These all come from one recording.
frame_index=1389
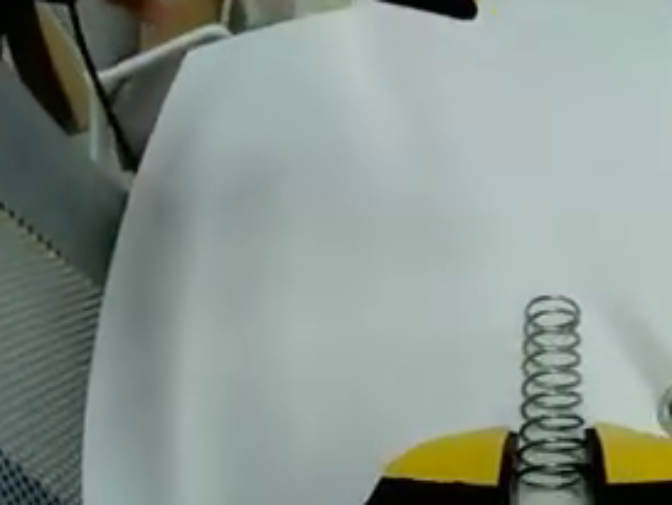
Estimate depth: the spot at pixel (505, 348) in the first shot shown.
The estimated depth of the spot at pixel (505, 348) in the first shot shown from the camera is 5.6 in.
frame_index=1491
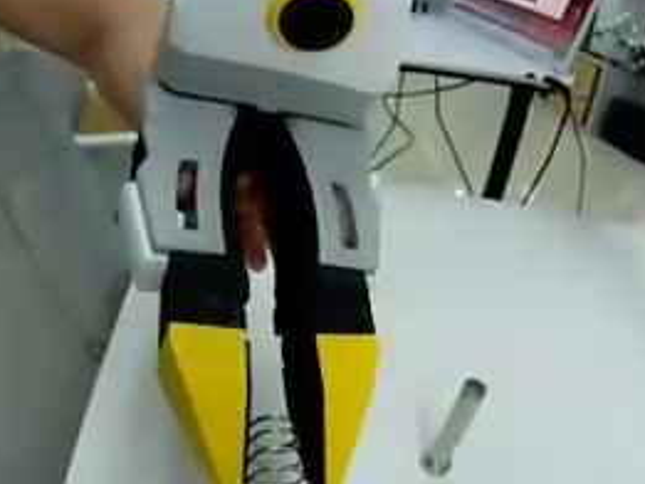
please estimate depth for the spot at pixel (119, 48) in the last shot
Seen from the camera, the spot at pixel (119, 48) in the last shot lies at a depth of 8.4 in.
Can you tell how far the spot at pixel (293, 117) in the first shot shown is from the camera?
The camera sees the spot at pixel (293, 117) in the first shot shown at a depth of 10.3 in.
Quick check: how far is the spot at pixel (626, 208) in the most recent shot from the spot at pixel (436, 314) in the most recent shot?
The 3D distance between the spot at pixel (626, 208) in the most recent shot and the spot at pixel (436, 314) in the most recent shot comes to 132.9 in.
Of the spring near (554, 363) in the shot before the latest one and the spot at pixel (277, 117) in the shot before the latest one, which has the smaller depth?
Comparing the spring near (554, 363) in the shot before the latest one with the spot at pixel (277, 117) in the shot before the latest one, the nearer to the camera is the spring near (554, 363) in the shot before the latest one.
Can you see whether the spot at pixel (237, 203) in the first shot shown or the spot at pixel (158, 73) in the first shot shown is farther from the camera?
Measured from the camera, the farther of the spot at pixel (237, 203) in the first shot shown and the spot at pixel (158, 73) in the first shot shown is the spot at pixel (158, 73) in the first shot shown.
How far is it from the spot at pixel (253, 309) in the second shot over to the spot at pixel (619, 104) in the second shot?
Straight-line distance, the spot at pixel (253, 309) in the second shot to the spot at pixel (619, 104) in the second shot: 200.1 in.
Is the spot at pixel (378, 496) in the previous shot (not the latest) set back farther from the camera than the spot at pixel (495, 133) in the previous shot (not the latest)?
No.
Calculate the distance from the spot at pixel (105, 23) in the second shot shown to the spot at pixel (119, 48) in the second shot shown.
The Euclidean distance from the spot at pixel (105, 23) in the second shot shown to the spot at pixel (119, 48) in the second shot shown measures 0.9 in.
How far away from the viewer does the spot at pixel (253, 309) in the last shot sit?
The spot at pixel (253, 309) in the last shot is at a depth of 13.4 in.
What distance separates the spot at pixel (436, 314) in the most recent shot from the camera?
The spot at pixel (436, 314) in the most recent shot sits 14.5 in from the camera.
